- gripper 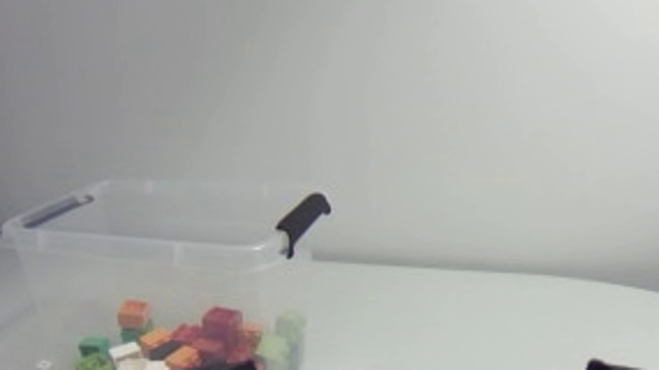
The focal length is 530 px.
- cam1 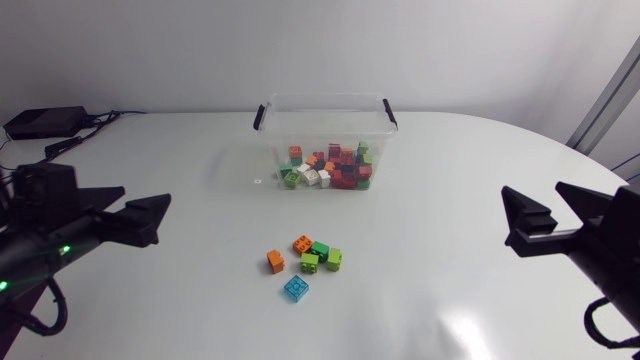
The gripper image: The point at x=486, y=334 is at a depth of 57.4 cm.
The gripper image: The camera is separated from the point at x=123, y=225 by 57.8 cm.
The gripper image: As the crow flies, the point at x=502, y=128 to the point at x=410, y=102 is 13.7 cm.
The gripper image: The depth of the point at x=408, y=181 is 76.6 cm.
